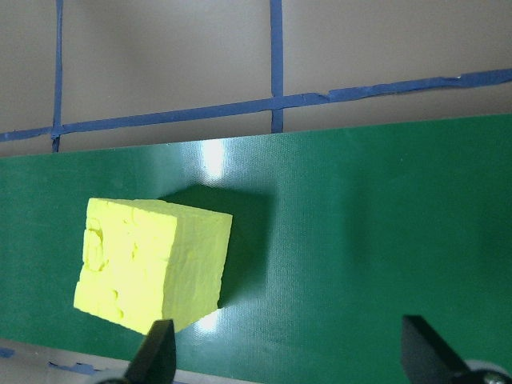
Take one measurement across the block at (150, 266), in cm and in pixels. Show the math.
Physical size ≈ 7.9 cm
Endpoints: (82, 256), (220, 278)
Apparent size = sqrt((220 - 82)^2 + (278 - 256)^2) = 140 px
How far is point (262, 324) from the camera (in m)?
0.22
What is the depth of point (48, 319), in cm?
27.8
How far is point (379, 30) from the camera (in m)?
0.27
